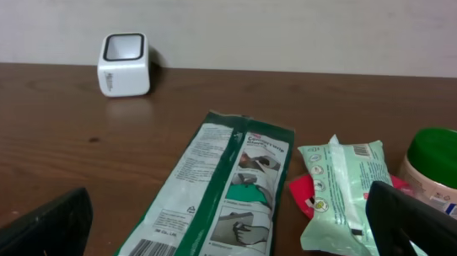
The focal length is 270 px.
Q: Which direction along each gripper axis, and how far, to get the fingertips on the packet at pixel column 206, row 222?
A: 0.017 m to the left, then 0.136 m down, then 0.121 m forward
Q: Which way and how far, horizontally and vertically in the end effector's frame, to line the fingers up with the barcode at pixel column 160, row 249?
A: 0.057 m to the left, then 0.141 m down
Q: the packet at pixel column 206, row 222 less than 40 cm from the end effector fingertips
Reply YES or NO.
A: YES
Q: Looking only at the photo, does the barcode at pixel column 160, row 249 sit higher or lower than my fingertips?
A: lower
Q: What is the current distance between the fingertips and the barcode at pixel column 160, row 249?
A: 0.179 m
